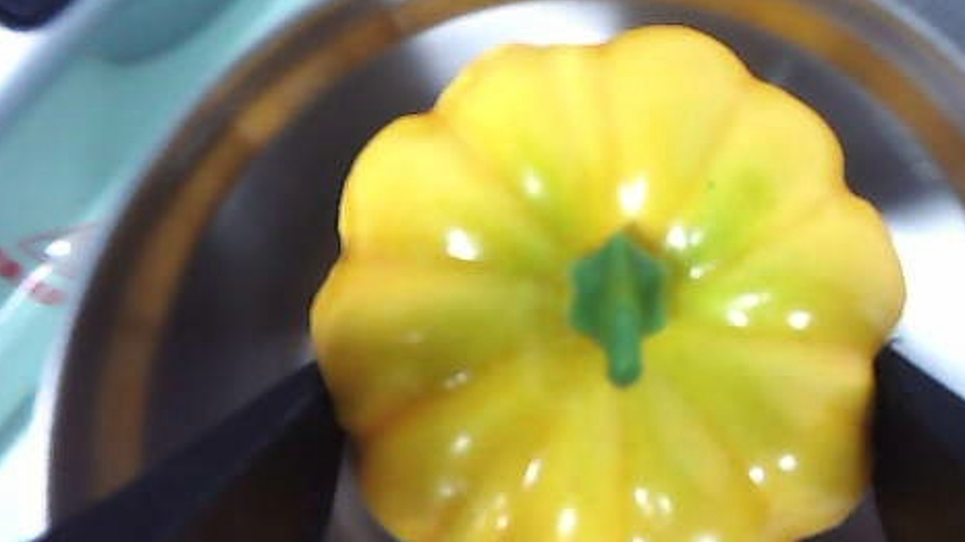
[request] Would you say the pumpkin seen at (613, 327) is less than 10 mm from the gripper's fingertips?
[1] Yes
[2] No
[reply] 2
